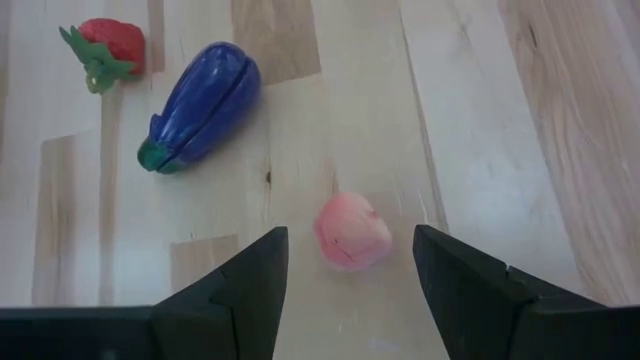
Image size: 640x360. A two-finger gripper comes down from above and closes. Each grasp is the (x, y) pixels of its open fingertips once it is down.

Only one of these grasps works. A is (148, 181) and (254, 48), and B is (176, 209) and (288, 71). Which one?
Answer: A

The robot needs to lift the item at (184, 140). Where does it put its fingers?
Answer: [[150, 184], [266, 54]]

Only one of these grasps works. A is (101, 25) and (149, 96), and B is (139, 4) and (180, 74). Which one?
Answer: A

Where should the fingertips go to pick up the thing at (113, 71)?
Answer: [[116, 125], [119, 8]]

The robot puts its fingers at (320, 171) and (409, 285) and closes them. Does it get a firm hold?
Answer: Yes

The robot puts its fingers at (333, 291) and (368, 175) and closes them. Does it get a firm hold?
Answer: Yes

